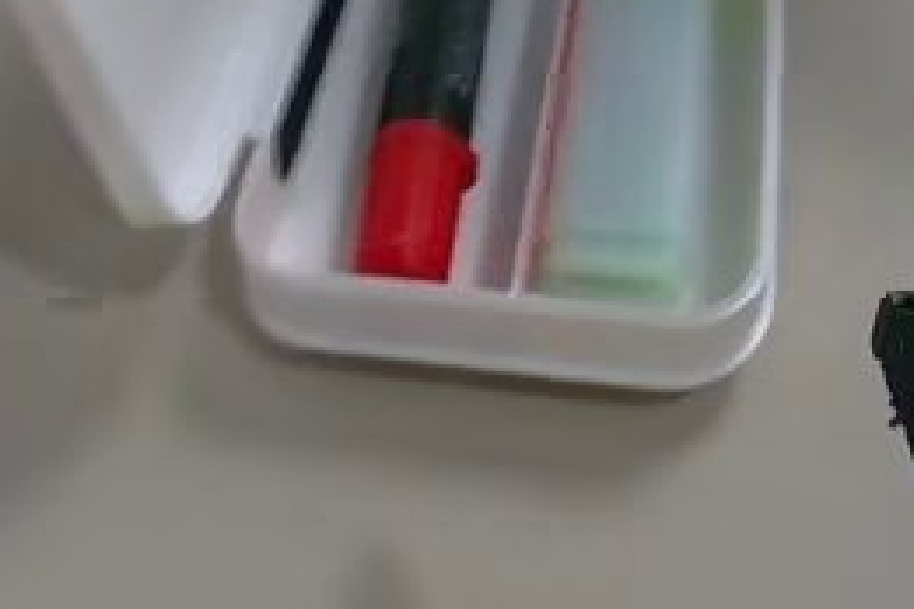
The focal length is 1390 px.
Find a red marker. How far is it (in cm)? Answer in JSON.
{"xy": [421, 169], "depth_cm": 22.5}
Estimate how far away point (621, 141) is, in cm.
22.6
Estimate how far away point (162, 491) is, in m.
0.21
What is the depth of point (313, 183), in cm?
24.0
